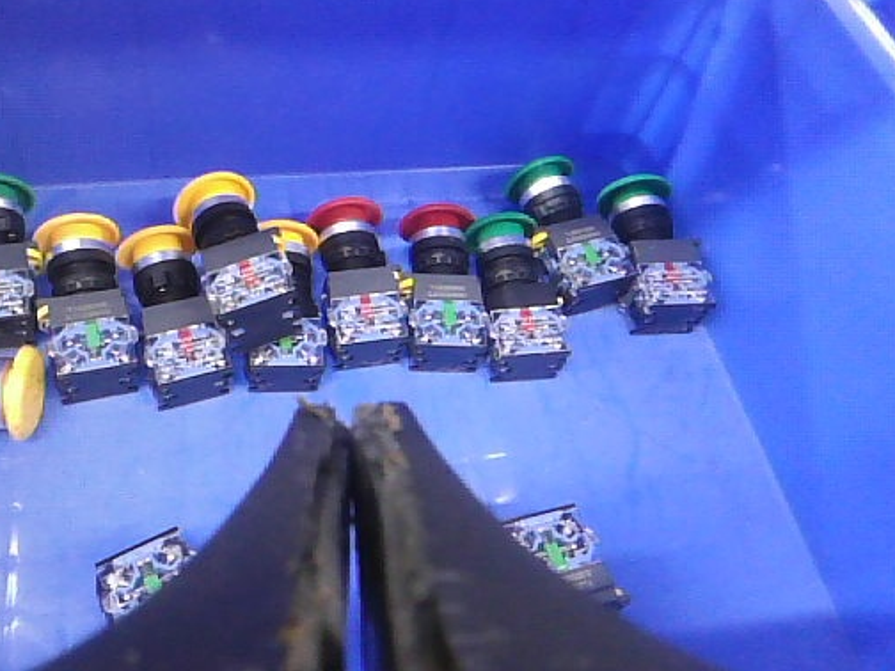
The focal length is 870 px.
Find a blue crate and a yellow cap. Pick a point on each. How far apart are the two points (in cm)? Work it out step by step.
Blue crate: at (107, 55), depth ~ 38.2 cm
Yellow cap: at (217, 183), depth ~ 39.6 cm
Gap across the image ~ 7.1 cm
Depth gap = 39.6 - 38.2 = 1.4 cm
Distance = sqrt(gap across the image**2 + depth gap**2) = sqrt(7.1**2 + 1.4**2) = 7.2 cm
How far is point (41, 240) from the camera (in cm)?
39.3
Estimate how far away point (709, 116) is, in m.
0.426
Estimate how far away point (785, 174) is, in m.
0.377
